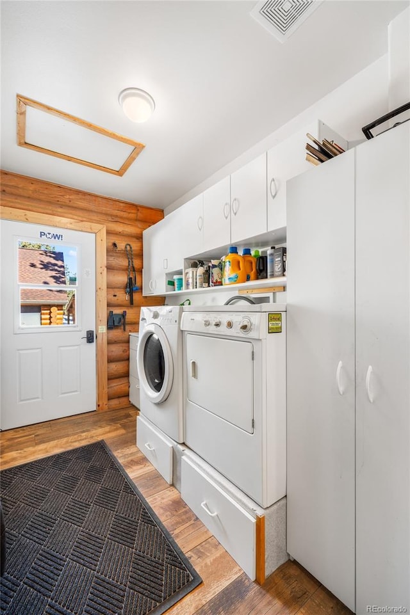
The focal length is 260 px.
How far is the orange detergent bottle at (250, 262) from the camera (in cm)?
200.2
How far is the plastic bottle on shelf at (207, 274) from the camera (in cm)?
241.0
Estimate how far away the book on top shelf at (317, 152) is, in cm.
117.4
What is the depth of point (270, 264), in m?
1.813
